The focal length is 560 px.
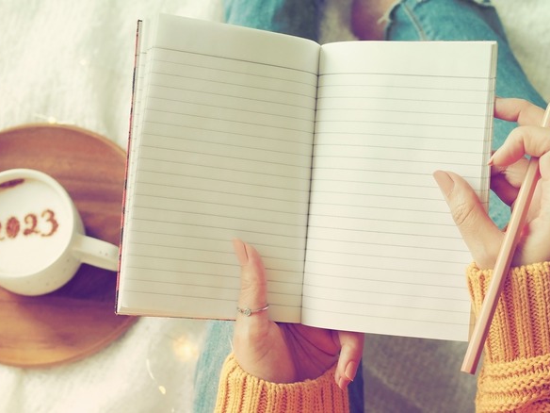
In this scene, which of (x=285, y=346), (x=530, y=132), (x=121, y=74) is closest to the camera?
(x=530, y=132)

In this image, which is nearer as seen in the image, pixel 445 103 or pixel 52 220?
pixel 445 103

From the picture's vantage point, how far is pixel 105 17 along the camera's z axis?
82 centimetres

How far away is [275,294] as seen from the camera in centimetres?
48

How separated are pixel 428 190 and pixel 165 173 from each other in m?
0.22

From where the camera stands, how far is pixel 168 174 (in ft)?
1.52

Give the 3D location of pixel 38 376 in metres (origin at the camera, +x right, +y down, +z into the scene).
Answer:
(-0.29, 0.21, 0.68)

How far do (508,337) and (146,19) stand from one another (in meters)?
0.40

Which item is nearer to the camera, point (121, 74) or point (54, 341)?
point (54, 341)

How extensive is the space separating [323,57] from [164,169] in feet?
0.55

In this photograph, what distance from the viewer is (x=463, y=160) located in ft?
1.54

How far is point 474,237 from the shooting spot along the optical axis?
45cm

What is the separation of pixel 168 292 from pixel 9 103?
0.44 metres

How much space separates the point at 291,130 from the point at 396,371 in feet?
1.43

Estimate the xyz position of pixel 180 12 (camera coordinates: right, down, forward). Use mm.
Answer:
(-141, -288, 834)

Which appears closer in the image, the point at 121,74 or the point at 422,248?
the point at 422,248

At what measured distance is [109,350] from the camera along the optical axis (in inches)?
27.4

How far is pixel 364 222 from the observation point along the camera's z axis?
472 millimetres

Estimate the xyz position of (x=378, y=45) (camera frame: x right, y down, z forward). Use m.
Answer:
(0.09, -0.14, 0.47)

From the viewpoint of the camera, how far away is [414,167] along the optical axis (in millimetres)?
471

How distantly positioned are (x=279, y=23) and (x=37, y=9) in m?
0.36

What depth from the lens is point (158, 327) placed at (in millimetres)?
718

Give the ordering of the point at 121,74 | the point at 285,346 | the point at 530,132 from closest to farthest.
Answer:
the point at 530,132 → the point at 285,346 → the point at 121,74
